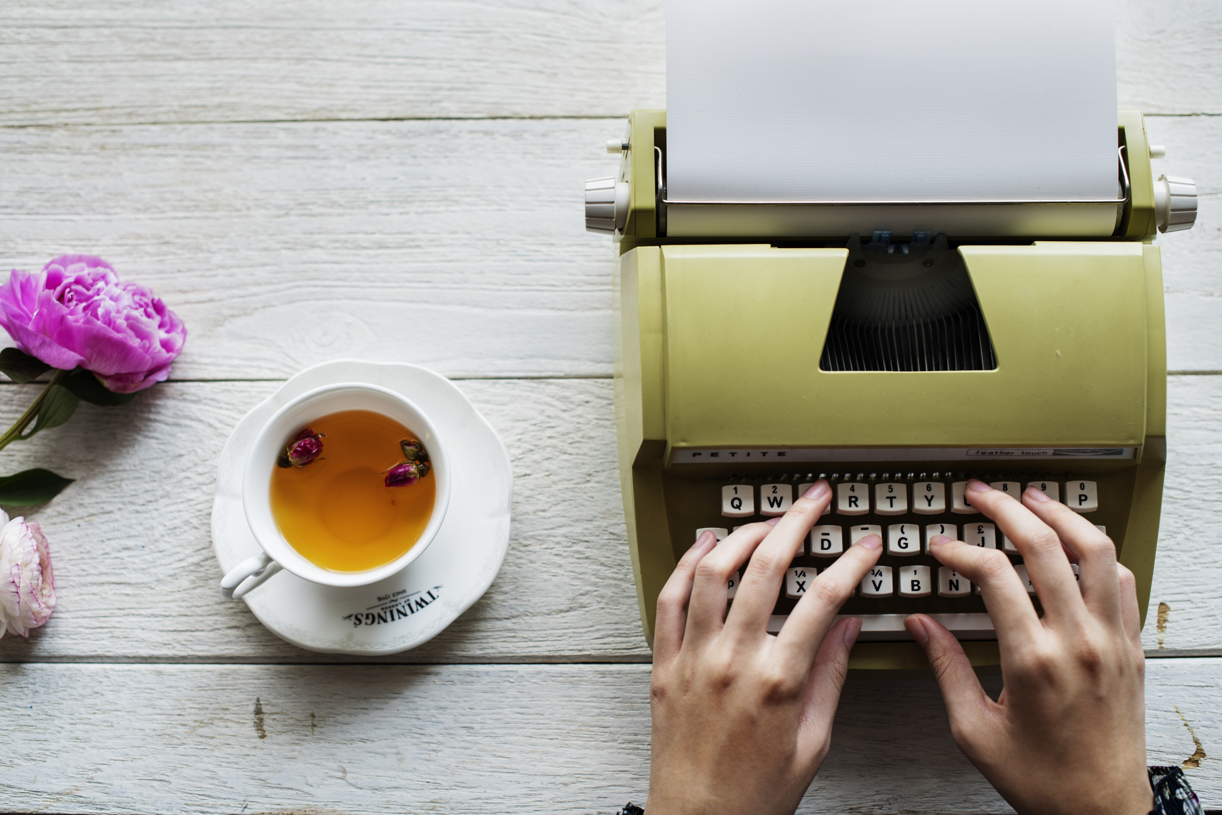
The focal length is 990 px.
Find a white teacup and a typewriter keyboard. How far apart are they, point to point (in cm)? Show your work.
White teacup: at (268, 463), depth ≈ 48.4 cm
Typewriter keyboard: at (901, 539), depth ≈ 45.8 cm
Offset across the image ≈ 30.5 cm
Depth offset = 48.4 - 45.8 = 2.6 cm
Distance = sqrt(offset across the image^2 + depth offset^2) = sqrt(30.5^2 + 2.6^2) = 30.6 cm
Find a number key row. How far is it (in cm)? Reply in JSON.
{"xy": [890, 499], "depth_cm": 45.8}
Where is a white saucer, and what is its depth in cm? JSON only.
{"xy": [428, 574], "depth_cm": 52.1}
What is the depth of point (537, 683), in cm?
54.1
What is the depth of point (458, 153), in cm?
57.4
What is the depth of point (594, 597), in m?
0.545
